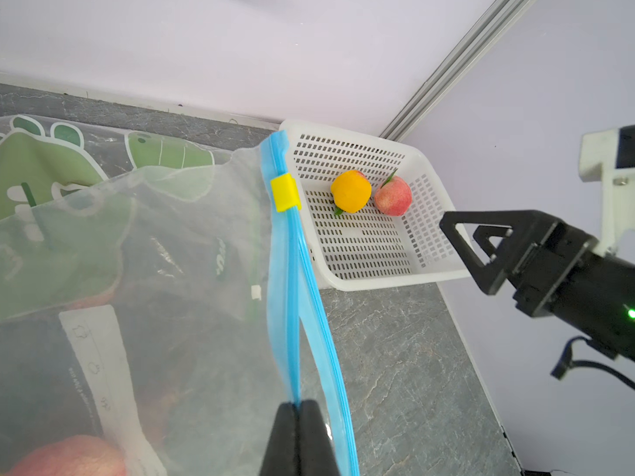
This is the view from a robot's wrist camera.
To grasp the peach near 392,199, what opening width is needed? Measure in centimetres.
Best guess: 6.5cm.
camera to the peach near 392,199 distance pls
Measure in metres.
0.566m from the camera.
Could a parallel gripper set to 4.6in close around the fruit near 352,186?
Yes
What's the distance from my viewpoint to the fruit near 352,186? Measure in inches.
Looks like 20.4in.
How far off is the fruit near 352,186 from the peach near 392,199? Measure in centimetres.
Just about 10.2cm.
